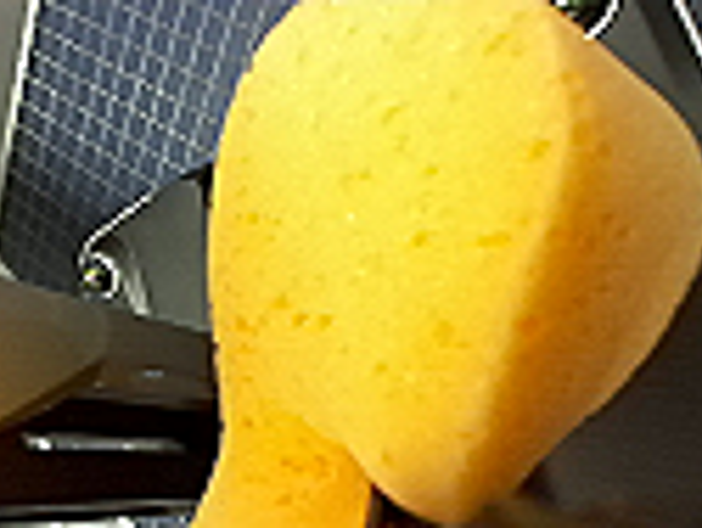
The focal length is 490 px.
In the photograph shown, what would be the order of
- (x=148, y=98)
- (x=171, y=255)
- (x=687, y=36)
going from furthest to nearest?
(x=148, y=98), (x=171, y=255), (x=687, y=36)

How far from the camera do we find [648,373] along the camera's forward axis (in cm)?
32.2

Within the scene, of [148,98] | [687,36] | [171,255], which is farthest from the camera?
[148,98]

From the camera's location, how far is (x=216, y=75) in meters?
0.803

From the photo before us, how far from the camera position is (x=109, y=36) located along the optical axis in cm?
88.5

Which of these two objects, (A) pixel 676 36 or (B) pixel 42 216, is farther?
(B) pixel 42 216

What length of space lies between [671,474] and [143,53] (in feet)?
3.077

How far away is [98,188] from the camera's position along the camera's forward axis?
0.960 metres

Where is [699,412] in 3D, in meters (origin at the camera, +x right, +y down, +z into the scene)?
(0.220, 0.094, 0.311)

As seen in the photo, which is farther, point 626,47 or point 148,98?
point 148,98

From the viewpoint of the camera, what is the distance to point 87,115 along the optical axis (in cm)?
94.1

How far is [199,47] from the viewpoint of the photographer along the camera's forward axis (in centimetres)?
80.8

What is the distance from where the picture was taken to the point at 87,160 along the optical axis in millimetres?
961

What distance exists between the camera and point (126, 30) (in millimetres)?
866

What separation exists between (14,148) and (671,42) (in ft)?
3.924

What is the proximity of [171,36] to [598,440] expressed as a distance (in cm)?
85.1

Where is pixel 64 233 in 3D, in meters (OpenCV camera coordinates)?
(-0.608, -0.065, 1.025)

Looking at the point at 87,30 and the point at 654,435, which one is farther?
the point at 87,30

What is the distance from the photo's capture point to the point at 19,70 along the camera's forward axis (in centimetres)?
99.3

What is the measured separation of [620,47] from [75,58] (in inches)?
37.94

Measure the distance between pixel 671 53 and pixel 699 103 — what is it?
0.036 m

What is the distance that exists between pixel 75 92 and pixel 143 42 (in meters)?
0.201

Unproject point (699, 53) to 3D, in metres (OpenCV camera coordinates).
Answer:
(0.214, -0.130, 0.305)
